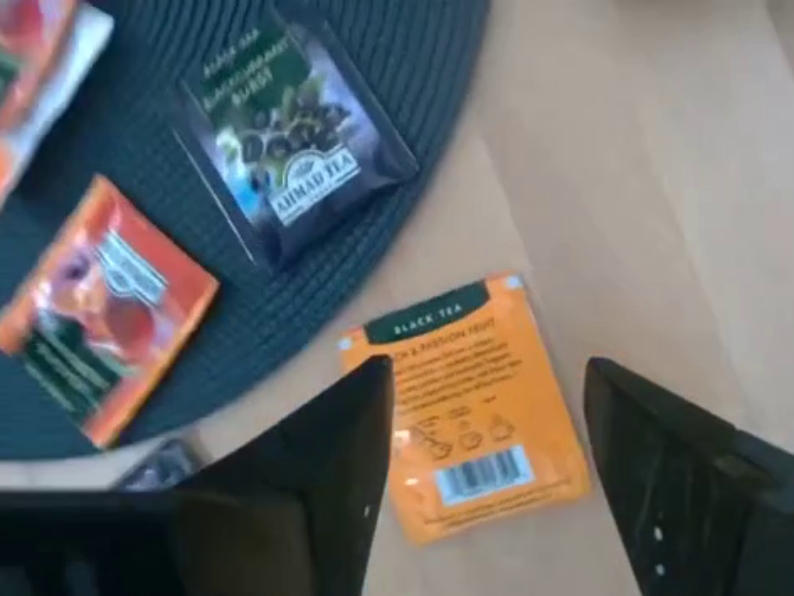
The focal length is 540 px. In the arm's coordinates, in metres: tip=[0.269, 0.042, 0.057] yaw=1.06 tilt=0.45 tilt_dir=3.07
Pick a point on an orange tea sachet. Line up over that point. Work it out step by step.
Orange tea sachet: at (468, 404)
Where the gripper would land: (516, 371)
Gap right in the picture: about -0.016 m
Gap up in the picture: about -0.011 m
Picture right, in the arm's axes = (cos(yaw), sin(yaw)) = (cos(1.06), sin(1.06)) = (0.489, 0.872)
Picture up, in the arm's axes = (-sin(yaw), cos(yaw)) = (-0.872, 0.489)
Move = gap right * picture right + gap up * picture up = -0.016 * (0.489, 0.872) + (-0.011) * (-0.872, 0.489) = (0.002, -0.019) m
Goal = tip + move = (0.269, 0.042) + (0.002, -0.019) = (0.271, 0.023) m
Distance to move = sqrt(0.002^2 + (-0.019)^2) = 0.019 m
Lined up to begin with (within 0.02 m)? 0.019 < 0.02, so yes
